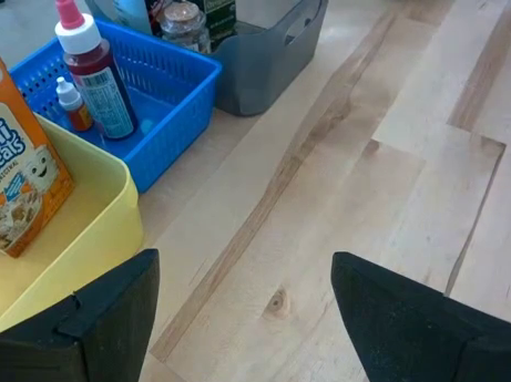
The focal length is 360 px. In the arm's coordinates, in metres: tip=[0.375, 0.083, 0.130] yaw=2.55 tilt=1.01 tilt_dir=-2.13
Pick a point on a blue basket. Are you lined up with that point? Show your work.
Blue basket: pixel (170, 75)
Going straight down, the gripper lands at: (243, 364)
Error right in the picture ≈ -0.051 m
Error up in the picture ≈ 0.214 m
Picture right, in the arm's axes = (cos(yaw), sin(yaw)) = (cos(2.55), sin(2.55)) = (-0.830, 0.558)
Picture up, in the arm's axes = (-sin(yaw), cos(yaw)) = (-0.558, -0.830)
Move = error right * picture right + error up * picture up = -0.051 * (-0.830, 0.558) + 0.214 * (-0.558, -0.830) = (-0.077, -0.206) m
Target = tip + move = (0.375, 0.083) + (-0.077, -0.206) = (0.298, -0.123) m
Distance to move = sqrt((-0.077)^2 + (-0.206)^2) = 0.220 m
Lined up (within 0.02 m)? 0.220 >= 0.02, so no
